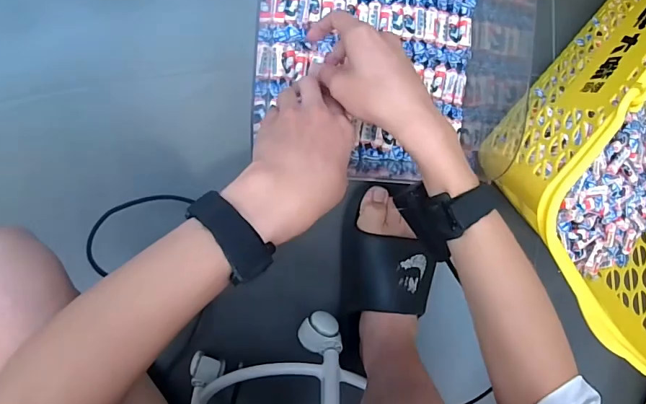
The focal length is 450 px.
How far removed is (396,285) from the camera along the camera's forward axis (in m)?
0.494

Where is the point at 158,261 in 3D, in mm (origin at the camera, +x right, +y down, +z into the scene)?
(-97, 34, 247)

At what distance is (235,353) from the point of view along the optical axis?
56.0 cm

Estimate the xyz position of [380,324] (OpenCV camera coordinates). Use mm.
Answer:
(63, 135, 476)

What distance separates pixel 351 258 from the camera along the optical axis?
53.1cm

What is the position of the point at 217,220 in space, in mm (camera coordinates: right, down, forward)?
(-65, 11, 269)

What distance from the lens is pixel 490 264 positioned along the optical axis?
0.304 metres

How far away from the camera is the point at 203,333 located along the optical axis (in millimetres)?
566

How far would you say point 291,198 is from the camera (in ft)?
0.930

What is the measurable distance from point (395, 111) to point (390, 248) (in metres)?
0.212

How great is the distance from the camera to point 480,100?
1.630 ft

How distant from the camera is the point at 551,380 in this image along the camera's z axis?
28.2cm

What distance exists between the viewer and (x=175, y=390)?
56.8cm

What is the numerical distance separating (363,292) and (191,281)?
11.75 inches
